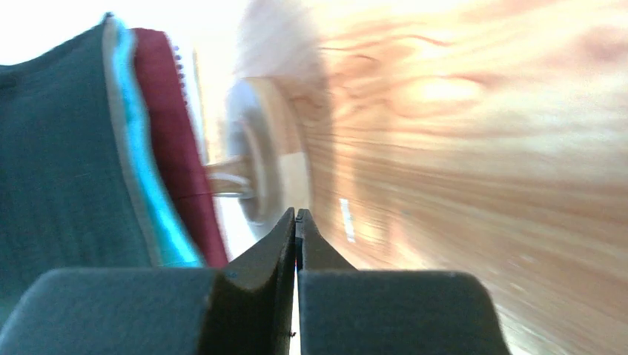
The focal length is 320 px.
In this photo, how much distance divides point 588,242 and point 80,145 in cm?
18.8

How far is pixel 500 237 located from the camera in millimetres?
103

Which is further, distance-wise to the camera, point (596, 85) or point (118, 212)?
point (118, 212)

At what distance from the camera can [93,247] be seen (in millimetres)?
136

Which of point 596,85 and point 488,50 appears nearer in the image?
point 596,85

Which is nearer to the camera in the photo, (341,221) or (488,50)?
(488,50)

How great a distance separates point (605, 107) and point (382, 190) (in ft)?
0.293

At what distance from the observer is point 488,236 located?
0.352 feet

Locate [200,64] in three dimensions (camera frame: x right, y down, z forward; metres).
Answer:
(-0.176, -0.176, 0.490)

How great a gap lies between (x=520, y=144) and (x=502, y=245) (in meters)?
0.034

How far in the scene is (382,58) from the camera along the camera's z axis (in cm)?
13.6

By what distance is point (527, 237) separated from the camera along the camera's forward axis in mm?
96

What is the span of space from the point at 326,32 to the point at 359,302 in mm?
165

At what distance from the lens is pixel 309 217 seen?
0.434 feet

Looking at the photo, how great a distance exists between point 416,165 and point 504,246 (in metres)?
0.043

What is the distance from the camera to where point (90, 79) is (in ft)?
0.484

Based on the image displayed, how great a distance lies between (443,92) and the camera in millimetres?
112

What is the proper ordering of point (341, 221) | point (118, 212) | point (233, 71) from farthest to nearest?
point (233, 71) > point (341, 221) > point (118, 212)

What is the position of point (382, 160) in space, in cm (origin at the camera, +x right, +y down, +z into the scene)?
(3.2, -0.8, 14.9)

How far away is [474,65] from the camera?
0.100m

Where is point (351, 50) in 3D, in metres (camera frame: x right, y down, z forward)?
(0.018, -0.062, 0.155)

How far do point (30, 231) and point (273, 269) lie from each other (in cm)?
12.4

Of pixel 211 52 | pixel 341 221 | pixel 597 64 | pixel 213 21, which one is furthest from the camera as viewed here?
pixel 211 52
